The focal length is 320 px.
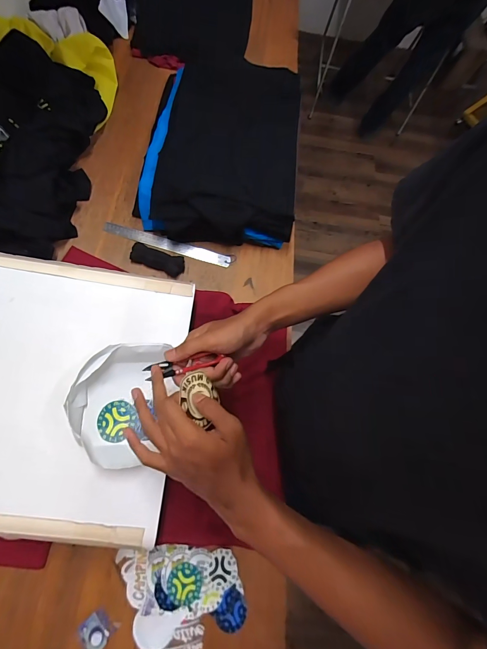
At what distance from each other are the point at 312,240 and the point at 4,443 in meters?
1.581

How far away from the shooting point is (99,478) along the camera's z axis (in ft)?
1.586

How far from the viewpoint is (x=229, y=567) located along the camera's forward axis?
2.077 feet

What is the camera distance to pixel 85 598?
589 mm

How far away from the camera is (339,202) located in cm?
179.7

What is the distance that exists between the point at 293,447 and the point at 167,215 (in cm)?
52.2

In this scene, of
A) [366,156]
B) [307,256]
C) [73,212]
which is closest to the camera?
[73,212]

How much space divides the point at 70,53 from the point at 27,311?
2.524 feet

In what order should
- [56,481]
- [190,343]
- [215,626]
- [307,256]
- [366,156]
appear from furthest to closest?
[366,156]
[307,256]
[215,626]
[56,481]
[190,343]

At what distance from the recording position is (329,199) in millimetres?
1797

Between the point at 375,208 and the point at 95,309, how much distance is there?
70.14 inches

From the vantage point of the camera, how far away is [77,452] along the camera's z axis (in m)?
0.484

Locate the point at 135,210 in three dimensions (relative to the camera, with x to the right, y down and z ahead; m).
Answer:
(-0.274, -0.302, 0.744)

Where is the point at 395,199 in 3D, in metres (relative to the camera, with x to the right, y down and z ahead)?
(0.198, -0.173, 0.408)

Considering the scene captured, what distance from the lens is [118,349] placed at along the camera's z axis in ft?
1.563

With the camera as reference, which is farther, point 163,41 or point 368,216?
point 368,216

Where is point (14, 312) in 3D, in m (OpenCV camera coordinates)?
(-0.384, -0.029, 0.506)

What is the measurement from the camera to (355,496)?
1.195 ft

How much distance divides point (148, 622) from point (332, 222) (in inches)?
67.88

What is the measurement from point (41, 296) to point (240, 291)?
0.421 m

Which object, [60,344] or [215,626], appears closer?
[60,344]

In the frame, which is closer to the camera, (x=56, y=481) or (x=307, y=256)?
(x=56, y=481)

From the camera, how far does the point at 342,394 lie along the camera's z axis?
40.1 centimetres
